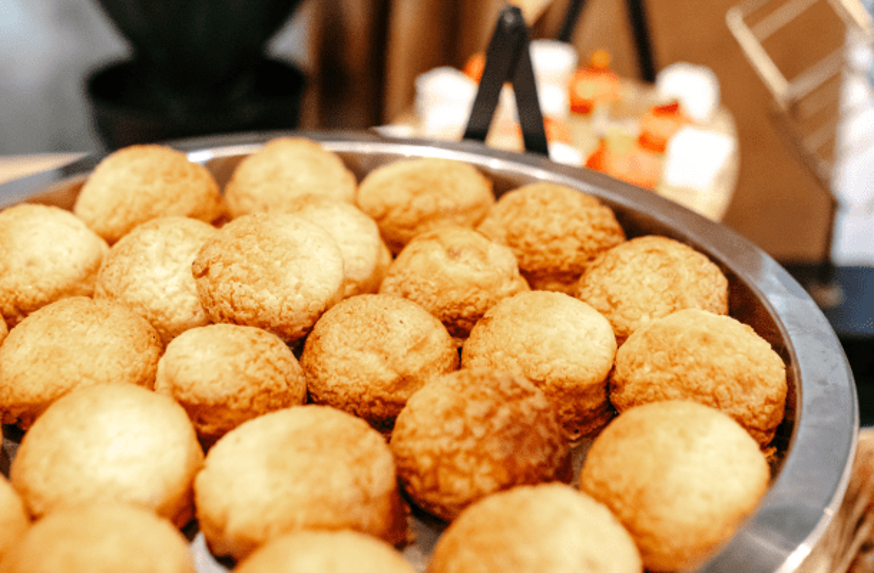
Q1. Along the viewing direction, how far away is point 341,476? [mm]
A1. Maybe 316 mm.

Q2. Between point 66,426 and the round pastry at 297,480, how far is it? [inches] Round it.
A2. Roughly 3 in.

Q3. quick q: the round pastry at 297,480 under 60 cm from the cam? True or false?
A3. True

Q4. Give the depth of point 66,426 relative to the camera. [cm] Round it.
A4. About 33 cm from the camera.

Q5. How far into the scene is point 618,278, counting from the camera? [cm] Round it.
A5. 42 cm.

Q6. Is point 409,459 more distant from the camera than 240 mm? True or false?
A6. True

